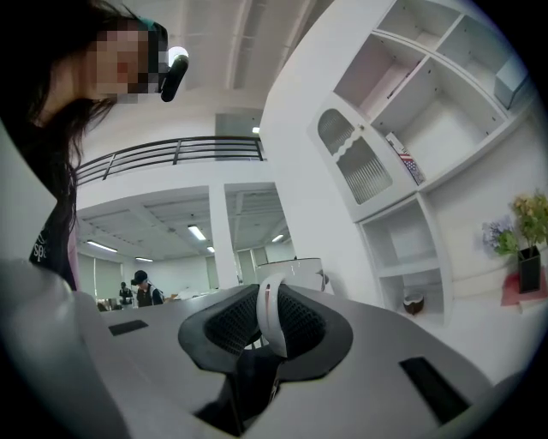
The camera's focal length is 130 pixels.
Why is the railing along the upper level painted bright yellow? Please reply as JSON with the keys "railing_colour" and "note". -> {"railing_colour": "black", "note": "The railing on the upper level is black, not bright yellow."}
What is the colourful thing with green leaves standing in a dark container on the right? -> It is a bunch of flowers in a dark vase or pot.
Can you tell how far the spot seen at (265, 300) is from the camera? -> 9.8 centimetres.
Tell me the distance from the viewpoint to point (213, 314). -> Depth: 6.1 centimetres.
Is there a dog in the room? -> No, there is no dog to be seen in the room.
does point (274, 110) sit further than 100 centimetres away from the lens -> yes
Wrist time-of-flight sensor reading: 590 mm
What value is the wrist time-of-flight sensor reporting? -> 590 mm
